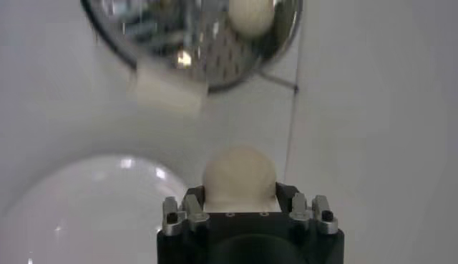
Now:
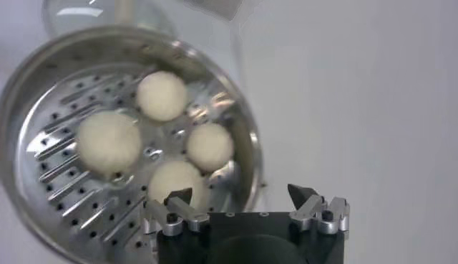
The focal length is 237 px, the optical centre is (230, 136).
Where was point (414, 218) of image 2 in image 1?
[441, 134]
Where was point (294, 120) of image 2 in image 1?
[351, 26]
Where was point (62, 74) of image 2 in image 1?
out of view
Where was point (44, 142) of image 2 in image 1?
out of view
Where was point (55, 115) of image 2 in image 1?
out of view
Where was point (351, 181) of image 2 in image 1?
[388, 93]
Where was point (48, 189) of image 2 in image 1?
out of view
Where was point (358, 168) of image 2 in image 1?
[401, 80]
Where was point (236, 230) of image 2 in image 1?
on the gripper
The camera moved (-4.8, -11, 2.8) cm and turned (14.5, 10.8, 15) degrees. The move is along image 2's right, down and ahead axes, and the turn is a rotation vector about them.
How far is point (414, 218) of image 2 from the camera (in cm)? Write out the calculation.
Same point in image 1: (441, 134)
Lens distortion: small
With the camera's turn undone = (441, 134) rotated by (-14.5, -10.8, -15) degrees = (373, 148)
Disparity in y = 148 − 218 = -70 px
Pixels from centre = 148 − 136 = 12 px
Depth = (focal length × move down − pixels from centre × move ahead) ÷ disparity = (237 × (-11) − 12 × 2.8) ÷ (-70) = (-2607 − 33.6) ÷ (-70) = -2640.6 ÷ (-70) = 37.7 cm
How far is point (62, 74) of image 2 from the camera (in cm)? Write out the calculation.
Same point in image 1: out of view, so can't triangulate
Depth ≈ 29.2 cm
